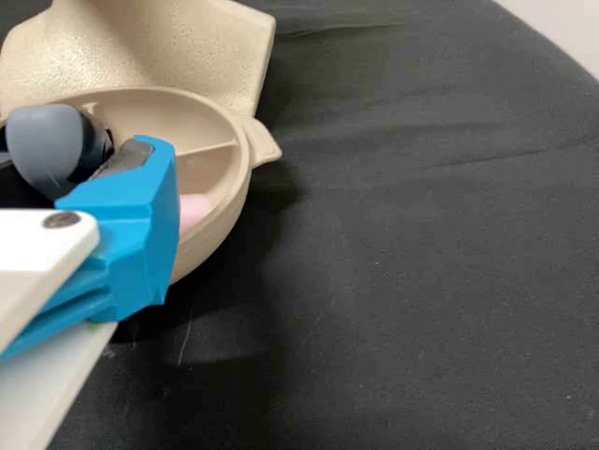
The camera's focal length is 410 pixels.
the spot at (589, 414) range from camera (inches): 7.2
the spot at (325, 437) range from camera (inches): 7.1
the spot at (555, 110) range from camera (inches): 13.7
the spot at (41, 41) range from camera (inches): 11.9
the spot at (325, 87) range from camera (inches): 15.6
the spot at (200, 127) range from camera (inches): 11.5
